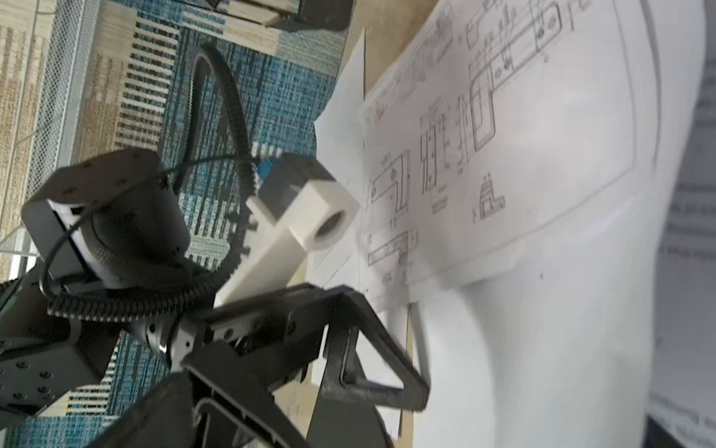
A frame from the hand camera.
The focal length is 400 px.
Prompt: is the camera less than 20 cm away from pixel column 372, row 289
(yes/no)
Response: No.

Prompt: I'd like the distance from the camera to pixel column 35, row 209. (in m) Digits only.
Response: 0.249

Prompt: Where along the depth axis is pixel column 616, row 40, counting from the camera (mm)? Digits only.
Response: 150

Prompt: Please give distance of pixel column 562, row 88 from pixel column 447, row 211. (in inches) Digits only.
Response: 4.1

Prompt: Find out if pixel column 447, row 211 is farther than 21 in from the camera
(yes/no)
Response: No.

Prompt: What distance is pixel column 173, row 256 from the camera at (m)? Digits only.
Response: 0.277

